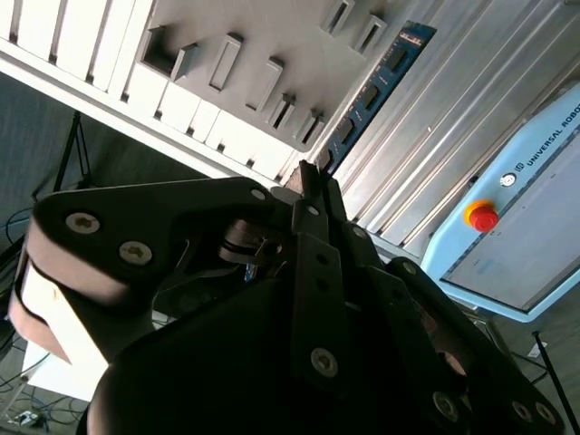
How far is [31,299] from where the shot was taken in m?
0.081

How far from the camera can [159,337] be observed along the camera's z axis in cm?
6.4

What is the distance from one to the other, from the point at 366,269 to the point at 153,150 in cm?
134.8

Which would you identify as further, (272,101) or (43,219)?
(272,101)

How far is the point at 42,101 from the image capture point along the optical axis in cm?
123.9

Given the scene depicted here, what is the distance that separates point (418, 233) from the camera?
0.489 metres

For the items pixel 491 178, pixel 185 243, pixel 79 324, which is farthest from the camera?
pixel 491 178

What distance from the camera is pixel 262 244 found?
0.115 meters

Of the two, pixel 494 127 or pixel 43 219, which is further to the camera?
pixel 494 127

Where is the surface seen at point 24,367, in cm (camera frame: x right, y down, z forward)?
(-138.3, 80.3, 186.1)

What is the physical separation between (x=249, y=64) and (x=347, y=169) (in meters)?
0.166

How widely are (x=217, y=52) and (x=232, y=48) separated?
0.021 m

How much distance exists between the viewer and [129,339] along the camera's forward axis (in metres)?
0.070

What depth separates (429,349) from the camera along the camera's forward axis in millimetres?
82

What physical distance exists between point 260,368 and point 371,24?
1.133ft

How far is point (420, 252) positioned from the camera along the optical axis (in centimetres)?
50.7

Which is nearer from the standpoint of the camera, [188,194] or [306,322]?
[306,322]

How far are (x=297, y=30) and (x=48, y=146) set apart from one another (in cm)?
133.7

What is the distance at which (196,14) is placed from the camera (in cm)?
35.1

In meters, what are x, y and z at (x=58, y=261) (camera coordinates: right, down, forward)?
(-0.046, 0.009, 0.070)

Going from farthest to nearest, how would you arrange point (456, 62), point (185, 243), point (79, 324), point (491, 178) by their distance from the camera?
point (491, 178)
point (456, 62)
point (185, 243)
point (79, 324)

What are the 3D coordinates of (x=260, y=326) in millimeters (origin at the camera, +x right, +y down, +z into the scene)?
(-6, 24, 76)

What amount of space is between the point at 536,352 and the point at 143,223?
2350 millimetres
